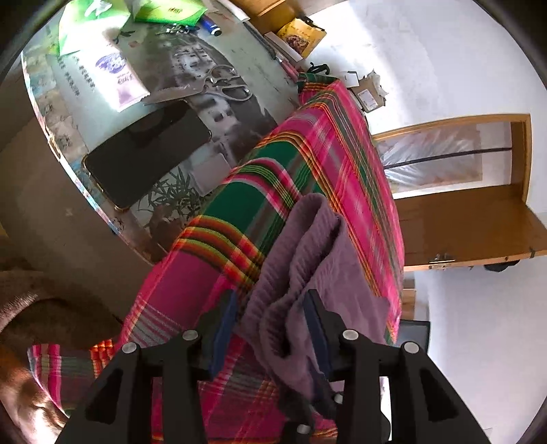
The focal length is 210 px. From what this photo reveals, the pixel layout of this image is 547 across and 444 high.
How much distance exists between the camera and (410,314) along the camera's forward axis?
1.246 meters

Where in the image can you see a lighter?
[212, 27]

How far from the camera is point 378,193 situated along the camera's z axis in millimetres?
472

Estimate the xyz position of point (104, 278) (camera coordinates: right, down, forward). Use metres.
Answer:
(-0.486, 0.113, 0.458)

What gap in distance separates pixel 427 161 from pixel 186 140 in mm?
1987

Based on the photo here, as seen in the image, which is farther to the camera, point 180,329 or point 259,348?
point 259,348

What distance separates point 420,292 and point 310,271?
168.8cm

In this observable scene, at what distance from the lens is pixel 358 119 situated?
443 millimetres

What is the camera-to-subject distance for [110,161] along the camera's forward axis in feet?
0.510

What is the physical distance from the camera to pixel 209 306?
4.48 inches

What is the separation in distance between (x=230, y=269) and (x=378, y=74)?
1426 mm

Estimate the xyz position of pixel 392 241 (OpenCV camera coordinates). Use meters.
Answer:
(0.365, 0.007, 0.558)

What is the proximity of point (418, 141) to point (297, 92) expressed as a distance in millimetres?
1496

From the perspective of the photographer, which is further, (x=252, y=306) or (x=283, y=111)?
(x=283, y=111)

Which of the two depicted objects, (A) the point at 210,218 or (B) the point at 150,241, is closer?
(A) the point at 210,218

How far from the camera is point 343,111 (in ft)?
1.157

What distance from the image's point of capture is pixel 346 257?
0.203m

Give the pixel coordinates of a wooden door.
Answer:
(471,218)

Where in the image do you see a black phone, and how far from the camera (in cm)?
(147, 153), 18.9 cm

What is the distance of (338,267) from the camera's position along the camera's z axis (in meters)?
0.192

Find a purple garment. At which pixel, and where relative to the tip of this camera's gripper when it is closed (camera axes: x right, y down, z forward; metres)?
(307, 252), offset (0.027, -0.025, 0.021)
